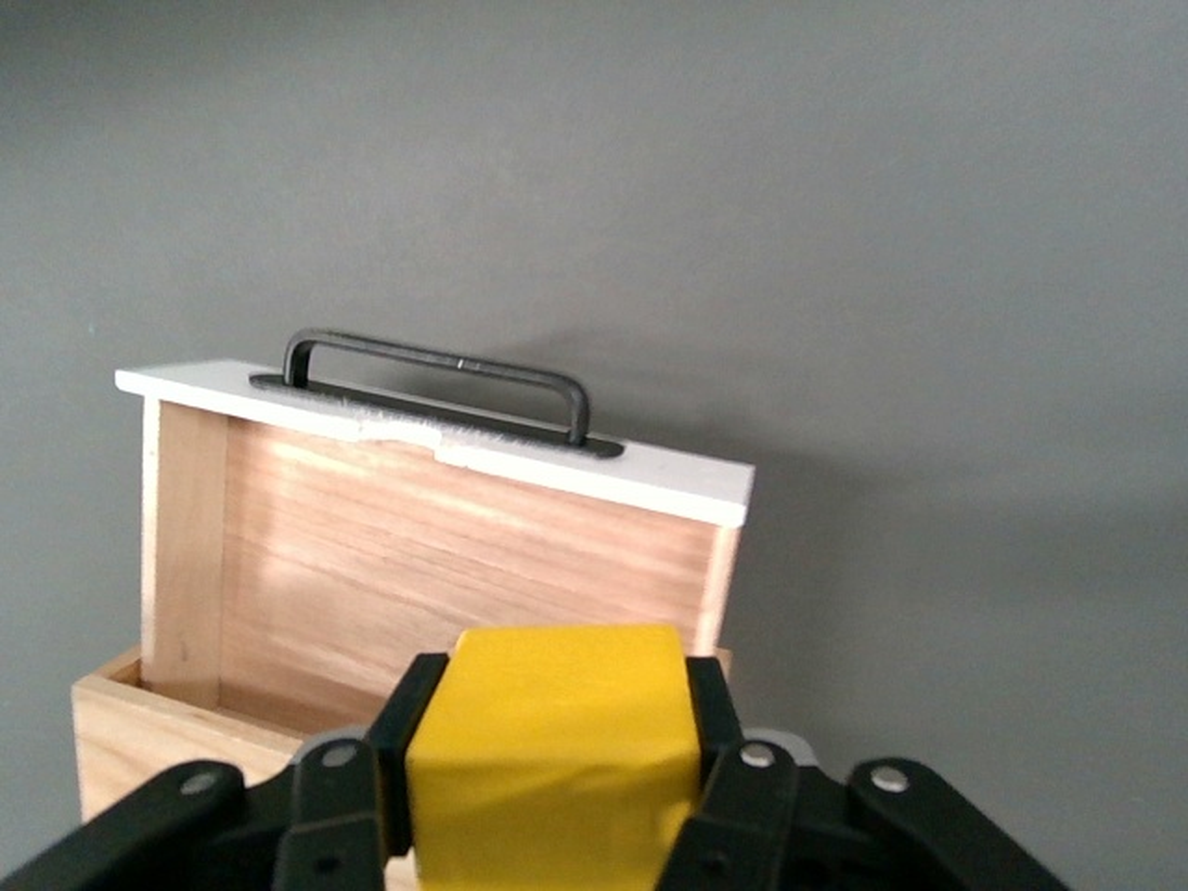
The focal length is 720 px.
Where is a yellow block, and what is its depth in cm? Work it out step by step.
Location: (554, 752)
Endpoints: (407, 758), (698, 758)
Span in the image = 698 − 407 = 291 px
Physical span ≈ 4.8 cm
Distance = focal length × physical span ÷ span in the image = 720 × 4.8 ÷ 291 = 11.9 cm
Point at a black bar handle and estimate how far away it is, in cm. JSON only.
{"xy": [299, 351], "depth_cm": 37.0}
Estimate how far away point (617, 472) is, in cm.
31.8
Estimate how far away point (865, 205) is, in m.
0.418
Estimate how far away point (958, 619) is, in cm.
46.7
